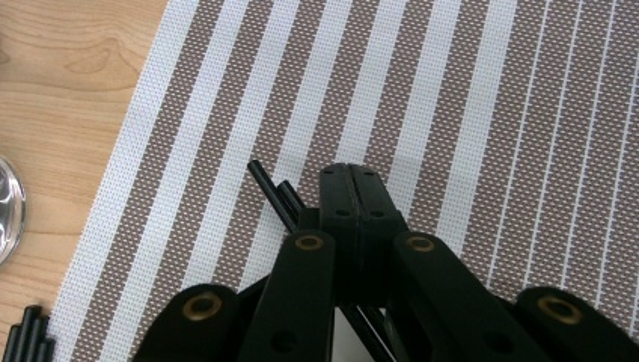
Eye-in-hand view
The depth of the placemat at [489, 113] is 13 centimeters.
The camera sees the spot at pixel [272, 24] at a depth of 14 centimeters.
The spot at pixel [362, 201] has a depth from the camera of 9 centimeters.
The estimated distance from the placemat at [489, 113] to the spot at pixel [21, 309] is 21 centimeters.
Measured in 3D, the distance from the spot at pixel [21, 346] to the spot at pixel [272, 24] is 16 centimeters.
